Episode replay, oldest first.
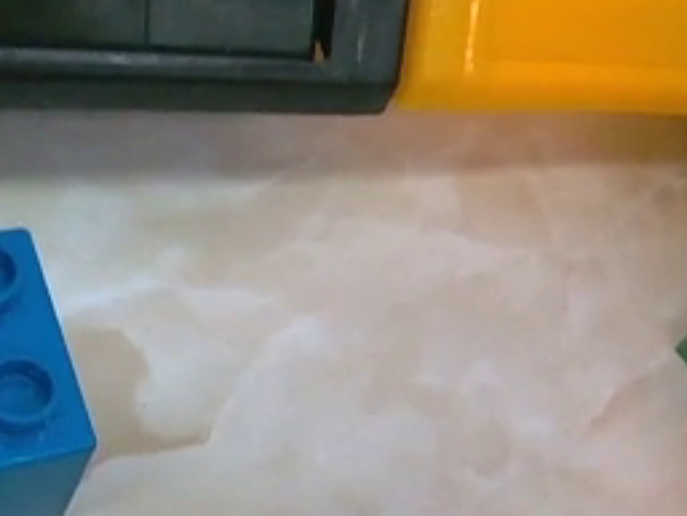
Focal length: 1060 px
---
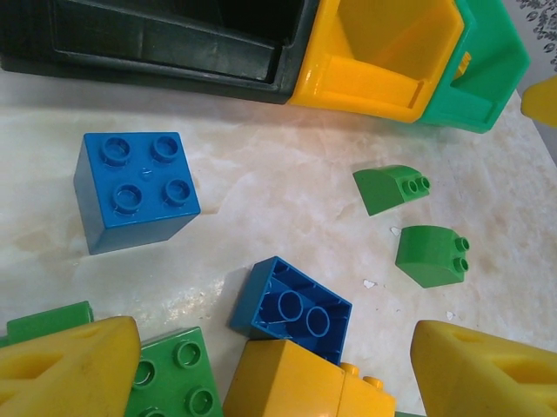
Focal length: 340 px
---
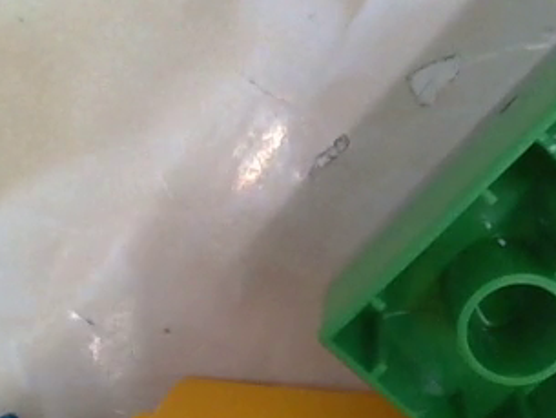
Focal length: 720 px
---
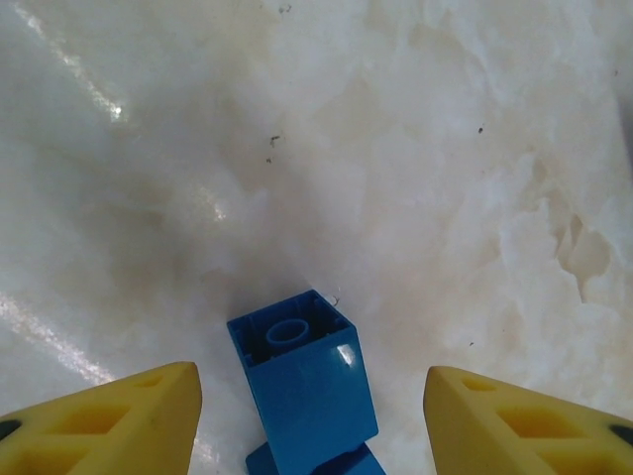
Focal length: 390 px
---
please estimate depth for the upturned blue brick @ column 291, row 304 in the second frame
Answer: Approx. 0.151m.
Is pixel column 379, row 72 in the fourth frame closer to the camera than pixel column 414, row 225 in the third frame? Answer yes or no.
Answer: No.
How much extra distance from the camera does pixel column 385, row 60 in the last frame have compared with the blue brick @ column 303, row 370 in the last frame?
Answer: Approx. 0.025m.
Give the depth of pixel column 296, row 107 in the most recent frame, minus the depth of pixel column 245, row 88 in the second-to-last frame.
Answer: 0.022m.
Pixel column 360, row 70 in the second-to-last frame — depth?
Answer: Approx. 0.095m.
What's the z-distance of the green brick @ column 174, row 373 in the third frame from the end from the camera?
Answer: Approx. 0.114m.
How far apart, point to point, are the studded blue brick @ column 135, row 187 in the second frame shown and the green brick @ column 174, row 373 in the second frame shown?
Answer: Approx. 0.064m.
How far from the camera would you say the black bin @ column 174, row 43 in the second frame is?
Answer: Approx. 0.134m.
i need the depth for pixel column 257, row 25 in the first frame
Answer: Approx. 0.179m.
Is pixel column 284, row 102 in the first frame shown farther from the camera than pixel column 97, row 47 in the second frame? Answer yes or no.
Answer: Yes.
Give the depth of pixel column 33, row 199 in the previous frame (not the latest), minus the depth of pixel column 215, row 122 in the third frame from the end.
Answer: -0.081m.
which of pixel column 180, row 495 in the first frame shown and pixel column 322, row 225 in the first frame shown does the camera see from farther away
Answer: Pixel column 322, row 225 in the first frame shown.
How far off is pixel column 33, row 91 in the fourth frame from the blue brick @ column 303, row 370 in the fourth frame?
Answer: Approx. 0.097m.
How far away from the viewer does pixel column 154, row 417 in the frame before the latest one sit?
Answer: Approx. 0.093m.
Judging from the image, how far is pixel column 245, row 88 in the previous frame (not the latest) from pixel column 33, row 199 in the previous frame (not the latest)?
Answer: Approx. 0.035m.
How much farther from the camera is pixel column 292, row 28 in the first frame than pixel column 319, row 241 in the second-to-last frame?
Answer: 0.081m.
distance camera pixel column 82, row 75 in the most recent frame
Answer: Approx. 0.097m.
